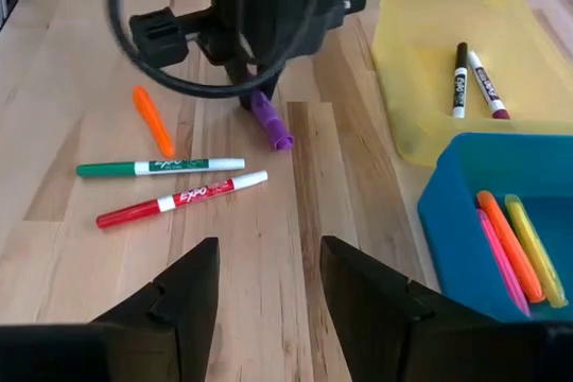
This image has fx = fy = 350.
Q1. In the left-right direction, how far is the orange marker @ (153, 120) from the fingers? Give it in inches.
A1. Probably 3.6 in to the left.

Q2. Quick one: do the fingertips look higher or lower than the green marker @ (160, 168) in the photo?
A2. The fingertips are lower in the photo.

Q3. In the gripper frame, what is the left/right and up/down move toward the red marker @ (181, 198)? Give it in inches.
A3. To center the red marker @ (181, 198) on the tool axis, the gripper moves 2.3 in to the left and 1.8 in down.

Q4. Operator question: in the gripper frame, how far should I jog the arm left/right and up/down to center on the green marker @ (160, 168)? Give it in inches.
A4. You'd move 3.1 in to the left and 1.1 in down.

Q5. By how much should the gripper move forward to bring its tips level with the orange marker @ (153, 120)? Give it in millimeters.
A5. 218 mm along the approach axis.

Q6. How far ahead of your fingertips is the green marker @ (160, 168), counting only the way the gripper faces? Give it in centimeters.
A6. Around 17.5 cm forward.

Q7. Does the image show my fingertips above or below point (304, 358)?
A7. In the image, the fingertips are above point (304, 358).

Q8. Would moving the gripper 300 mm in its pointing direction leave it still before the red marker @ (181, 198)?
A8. nope

